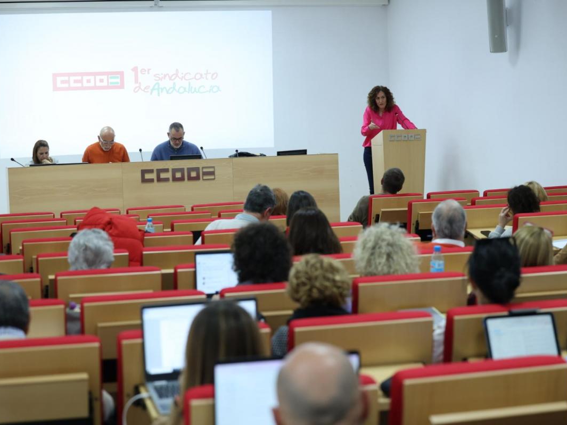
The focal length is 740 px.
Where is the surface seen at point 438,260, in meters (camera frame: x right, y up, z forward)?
(0.78, -0.24, 3.72)

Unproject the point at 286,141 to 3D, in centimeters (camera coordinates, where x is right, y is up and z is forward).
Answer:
(5, 120, 1238)

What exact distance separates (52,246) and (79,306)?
1592 millimetres

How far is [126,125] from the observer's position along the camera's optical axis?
1180 centimetres

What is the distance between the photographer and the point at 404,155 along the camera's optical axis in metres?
9.31

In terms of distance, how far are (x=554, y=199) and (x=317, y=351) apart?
552cm

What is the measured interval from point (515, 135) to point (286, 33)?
496 cm

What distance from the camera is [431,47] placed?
10.9m

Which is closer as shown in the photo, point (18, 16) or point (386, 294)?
point (386, 294)

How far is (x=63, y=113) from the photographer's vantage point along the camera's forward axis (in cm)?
1166

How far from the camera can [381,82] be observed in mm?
12750

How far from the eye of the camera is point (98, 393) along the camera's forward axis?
2.48 m

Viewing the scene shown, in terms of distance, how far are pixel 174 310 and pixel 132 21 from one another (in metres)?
9.97

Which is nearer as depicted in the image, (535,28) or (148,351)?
(148,351)

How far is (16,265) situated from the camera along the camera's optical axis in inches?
166

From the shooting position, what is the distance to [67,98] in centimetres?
1171

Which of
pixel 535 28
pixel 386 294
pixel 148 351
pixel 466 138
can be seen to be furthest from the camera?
pixel 466 138

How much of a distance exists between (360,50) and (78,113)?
481 cm

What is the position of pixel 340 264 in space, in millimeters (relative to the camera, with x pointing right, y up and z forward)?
(219, -200, 2829)

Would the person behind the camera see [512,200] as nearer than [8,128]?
Yes

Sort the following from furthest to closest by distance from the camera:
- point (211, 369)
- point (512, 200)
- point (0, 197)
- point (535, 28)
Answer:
point (0, 197), point (535, 28), point (512, 200), point (211, 369)

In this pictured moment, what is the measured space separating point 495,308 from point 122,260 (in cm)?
228

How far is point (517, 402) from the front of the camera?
2.04m
